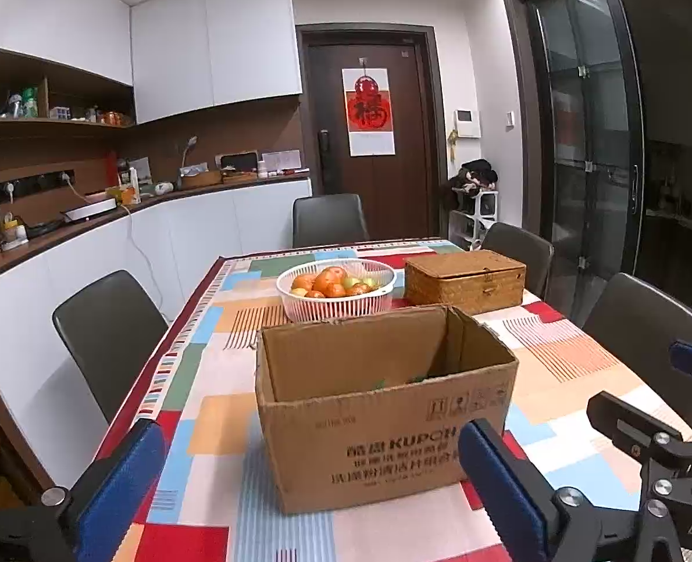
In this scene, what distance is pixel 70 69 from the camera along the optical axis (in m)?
1.025

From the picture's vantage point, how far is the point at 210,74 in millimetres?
1706

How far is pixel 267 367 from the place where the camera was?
38.3 cm

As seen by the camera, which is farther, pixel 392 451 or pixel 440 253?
pixel 440 253

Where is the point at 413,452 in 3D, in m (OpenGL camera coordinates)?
(0.063, -0.151, -0.291)

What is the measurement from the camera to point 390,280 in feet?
2.524

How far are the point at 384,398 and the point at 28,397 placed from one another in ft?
3.284

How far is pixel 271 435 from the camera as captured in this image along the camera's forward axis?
0.256 metres

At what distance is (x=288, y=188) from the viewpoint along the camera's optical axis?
201.0 centimetres

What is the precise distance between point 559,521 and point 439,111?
2.589m

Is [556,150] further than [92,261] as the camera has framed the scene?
Yes

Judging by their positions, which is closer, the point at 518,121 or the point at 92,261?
the point at 92,261

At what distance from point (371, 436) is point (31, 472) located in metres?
1.112

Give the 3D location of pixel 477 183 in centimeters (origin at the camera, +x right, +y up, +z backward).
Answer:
(87.1, 65.1, -219.3)

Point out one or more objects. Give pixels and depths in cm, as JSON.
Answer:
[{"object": "cardboard box", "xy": [386, 408], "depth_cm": 26.7}]

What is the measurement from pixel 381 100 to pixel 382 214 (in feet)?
2.803

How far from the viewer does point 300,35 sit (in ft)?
6.516

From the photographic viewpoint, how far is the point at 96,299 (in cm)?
77.2
